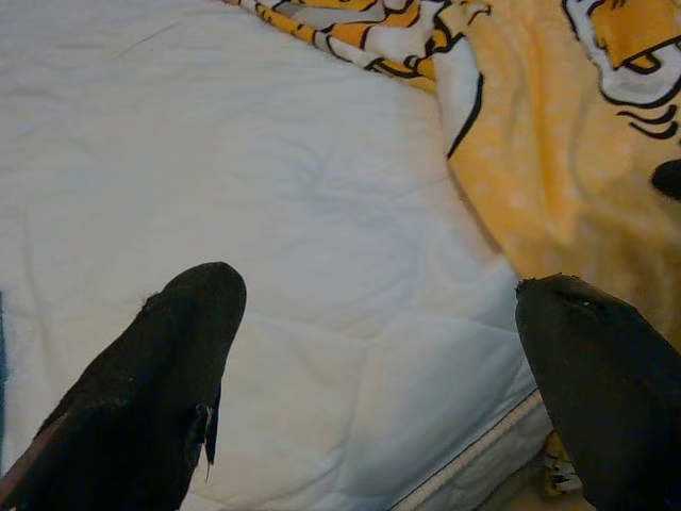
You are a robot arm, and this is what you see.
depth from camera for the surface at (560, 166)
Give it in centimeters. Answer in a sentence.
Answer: In this image, the depth of the surface at (560, 166) is roughly 28.8 centimeters.
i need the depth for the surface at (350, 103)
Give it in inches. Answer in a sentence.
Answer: The camera sees the surface at (350, 103) at a depth of 15.8 inches.
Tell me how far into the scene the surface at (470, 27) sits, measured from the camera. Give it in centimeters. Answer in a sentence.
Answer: The z-distance from the camera to the surface at (470, 27) is 37.1 centimeters.
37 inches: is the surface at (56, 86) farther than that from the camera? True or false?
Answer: False.
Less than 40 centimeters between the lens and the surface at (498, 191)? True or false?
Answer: True.
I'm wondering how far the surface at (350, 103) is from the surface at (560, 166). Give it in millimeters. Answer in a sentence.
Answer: Measured point to point, the surface at (560, 166) and the surface at (350, 103) are 198 millimeters apart.
